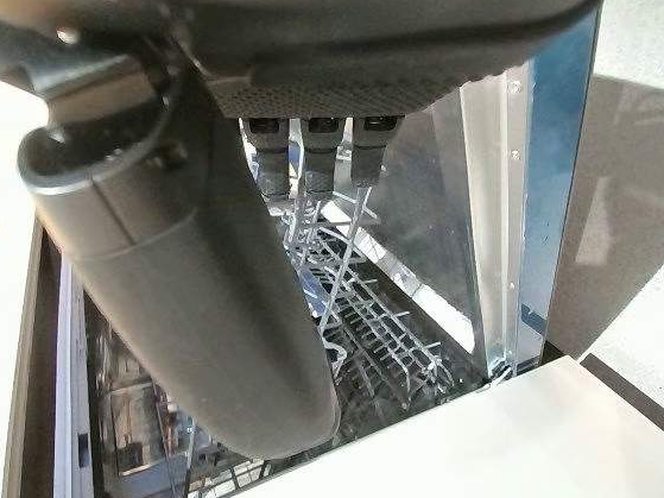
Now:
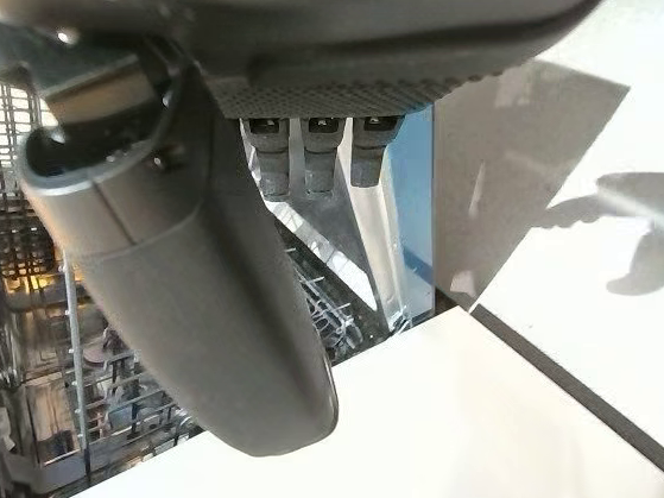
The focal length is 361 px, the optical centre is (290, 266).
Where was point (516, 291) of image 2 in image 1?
[638, 342]
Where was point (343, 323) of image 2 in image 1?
[432, 364]
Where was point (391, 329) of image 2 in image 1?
[489, 376]
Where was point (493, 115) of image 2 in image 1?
[608, 147]
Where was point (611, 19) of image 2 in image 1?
out of view
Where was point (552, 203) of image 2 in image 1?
out of view
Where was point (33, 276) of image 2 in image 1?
hidden
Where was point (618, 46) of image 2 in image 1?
out of view
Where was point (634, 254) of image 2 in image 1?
out of view
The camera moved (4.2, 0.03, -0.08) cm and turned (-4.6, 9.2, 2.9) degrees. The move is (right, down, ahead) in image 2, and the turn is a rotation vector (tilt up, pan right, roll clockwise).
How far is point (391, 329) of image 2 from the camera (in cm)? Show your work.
In image 1: (489, 376)
Lens distortion: small
With the camera's turn undone = (489, 376) rotated by (4.6, -9.2, -2.9) degrees = (420, 331)
Parallax in x = 420 - 391 = 29 px
Pixels from centre = 420 - 290 = 130 px
Depth = (focal length × move right - pixels from centre × move ahead) / parallax = (361 × 4.2 - 130 × (-0.08)) / 29 = (1516.2 - (-10.4)) / 29 = 1526.6 / 29 = 52.6 cm
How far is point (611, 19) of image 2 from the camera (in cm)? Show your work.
In image 1: out of view, so can't triangulate
Estimated depth ≈ 43.7 cm
